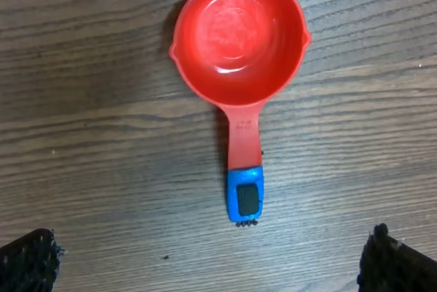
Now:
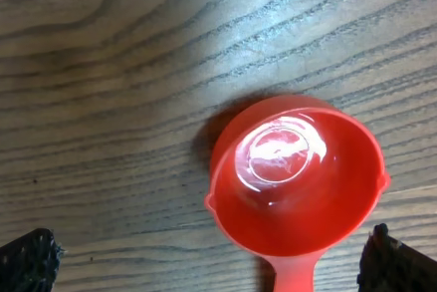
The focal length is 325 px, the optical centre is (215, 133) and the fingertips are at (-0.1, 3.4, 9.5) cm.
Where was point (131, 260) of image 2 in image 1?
[118, 127]
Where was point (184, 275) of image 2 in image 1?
[161, 142]
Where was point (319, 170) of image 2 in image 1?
[261, 34]
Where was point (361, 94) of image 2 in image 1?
out of view
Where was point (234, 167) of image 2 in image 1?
[195, 27]
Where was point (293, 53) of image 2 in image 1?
out of view
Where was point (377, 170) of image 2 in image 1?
[301, 27]
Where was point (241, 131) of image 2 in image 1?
out of view
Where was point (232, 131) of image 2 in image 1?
[192, 2]
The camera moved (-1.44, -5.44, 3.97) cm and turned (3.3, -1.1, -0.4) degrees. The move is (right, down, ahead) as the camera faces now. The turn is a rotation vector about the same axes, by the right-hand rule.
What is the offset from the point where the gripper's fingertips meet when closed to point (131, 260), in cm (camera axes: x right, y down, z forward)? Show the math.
In image 1: (118, 127)
Lens distortion: small
Without the rotation = (118, 127) rotated by (-3.3, 1.1, 0.4) degrees = (125, 145)
Shift in y = 145 - 260 = -115 px
Pixels from centre = 145 - 133 = 12 px
Depth = (focal length · move down - pixels from centre · move ahead) / shift = (325 · (-5.44) - 12 · 3.97) / (-115) = (-1768 - 47.64) / (-115) = -1815.64 / (-115) = 15.8 cm
Right of the camera = (x - centre x) · depth / focal length = (131 - 215) · 15.8 / 325 = -4.1 cm
Down from the camera = (y - centre y) · depth / focal length = (260 - 133) · 15.8 / 325 = 6.2 cm
Offset = (right, down, depth) - fingertips = (-4.1, 6.2, 15.8) - (-0.1, 3.4, 9.5) = (-4.0, 2.8, 6.3) cm
Between the fingers? no
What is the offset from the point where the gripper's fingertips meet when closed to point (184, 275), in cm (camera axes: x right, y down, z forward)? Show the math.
In image 1: (161, 142)
Lens distortion: small
Without the rotation = (161, 142) rotated by (-3.3, 1.1, 0.4) degrees = (167, 160)
Shift in y = 160 - 275 = -115 px
Pixels from centre = 160 - 133 = 27 px
Depth = (focal length · move down - pixels from centre · move ahead) / shift = (325 · (-5.44) - 27 · 3.97) / (-115) = (-1768 - 107.19) / (-115) = -1875.19 / (-115) = 16.3 cm
Right of the camera = (x - centre x) · depth / focal length = (184 - 215) · 16.3 / 325 = -1.6 cm
Down from the camera = (y - centre y) · depth / focal length = (275 - 133) · 16.3 / 325 = 7.1 cm
Offset = (right, down, depth) - fingertips = (-1.6, 7.1, 16.3) - (-0.1, 3.4, 9.5) = (-1.5, 3.7, 6.8) cm
Between the fingers? no
